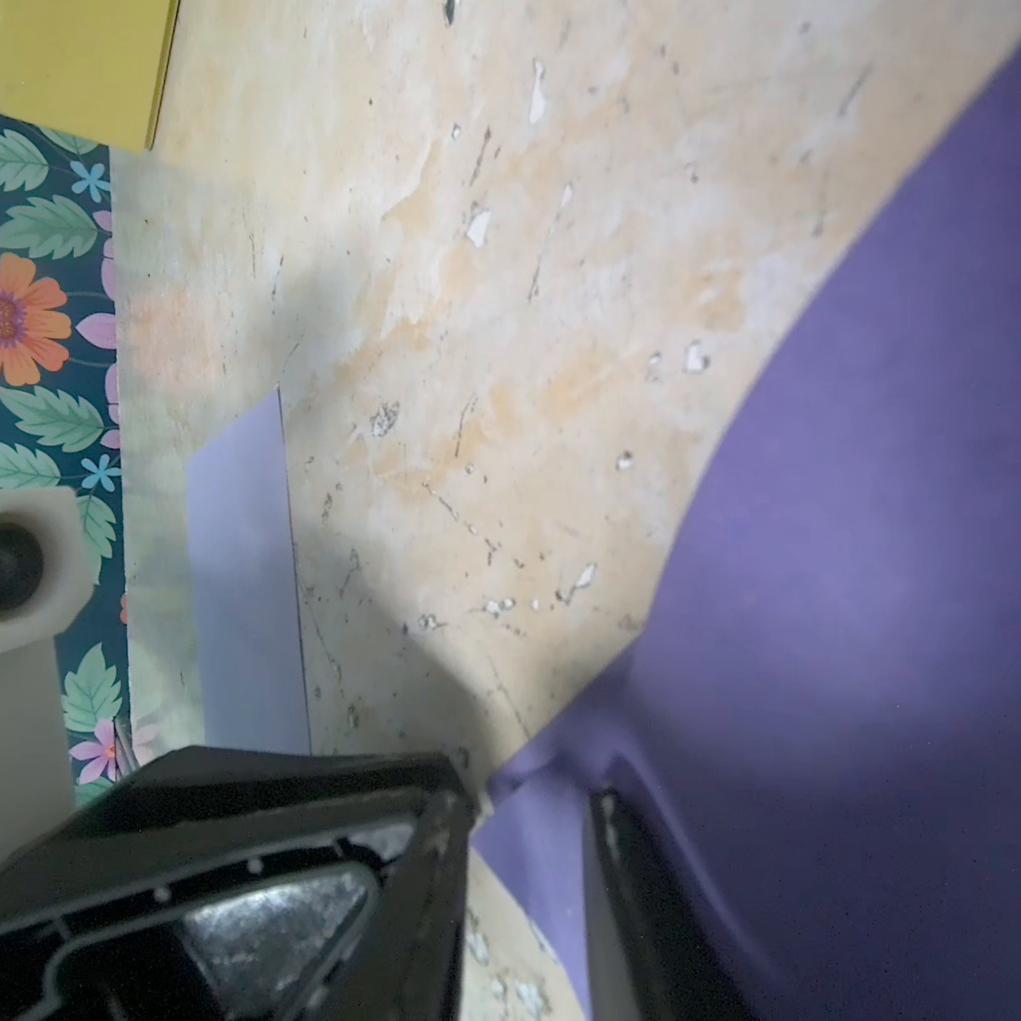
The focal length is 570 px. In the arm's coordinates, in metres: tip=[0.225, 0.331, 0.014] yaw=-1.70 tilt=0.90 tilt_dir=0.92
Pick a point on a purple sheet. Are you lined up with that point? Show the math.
Purple sheet: pixel (895, 550)
Where the gripper would land if lowered vertically: (539, 808)
Error right in the picture ≈ 0.051 m
Error up in the picture ≈ 0.048 m
Picture right, in the arm's axes = (cos(yaw), sin(yaw)) = (cos(-1.70), sin(-1.70)) = (-0.129, -0.992)
Picture up, in the arm's axes = (-sin(yaw), cos(yaw)) = (0.992, -0.129)
Move = error right × picture right + error up × picture up = 0.051 × (-0.129, -0.992) + 0.048 × (0.992, -0.129) = (0.041, -0.057) m
Target = tip + move = (0.225, 0.331) + (0.041, -0.057) = (0.266, 0.274) m
Length of the move = √(0.041² + (-0.057)²) = 0.070 m
Lined up (within 0.02 m)? 0.070 ≥ 0.02, so no
